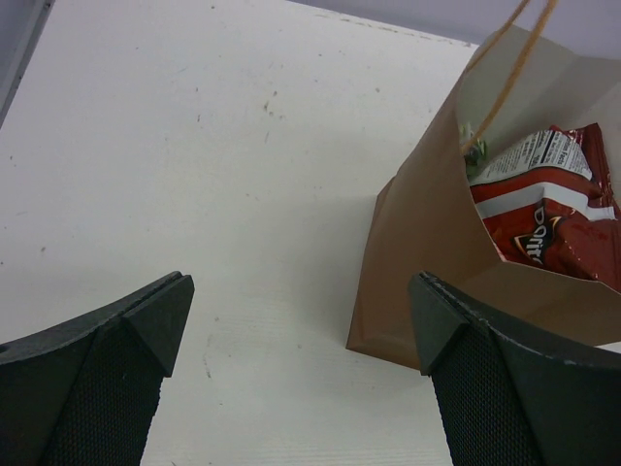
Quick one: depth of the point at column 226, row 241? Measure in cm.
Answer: 43.8 cm
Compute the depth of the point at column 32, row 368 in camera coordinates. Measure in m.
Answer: 0.066 m
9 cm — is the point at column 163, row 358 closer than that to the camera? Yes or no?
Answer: No
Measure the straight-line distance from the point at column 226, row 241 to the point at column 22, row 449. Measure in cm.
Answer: 37.5 cm
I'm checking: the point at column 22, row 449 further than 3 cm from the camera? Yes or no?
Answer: Yes
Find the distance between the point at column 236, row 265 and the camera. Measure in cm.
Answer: 43.0 cm
